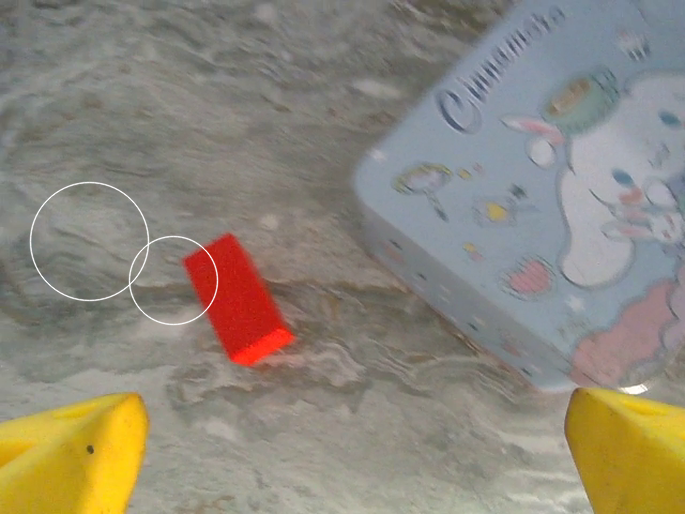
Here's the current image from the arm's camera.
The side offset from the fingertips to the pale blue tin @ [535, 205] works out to 7.2 cm to the right.
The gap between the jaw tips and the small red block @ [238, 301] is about 12.2 cm.
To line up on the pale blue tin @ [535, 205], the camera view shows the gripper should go up.
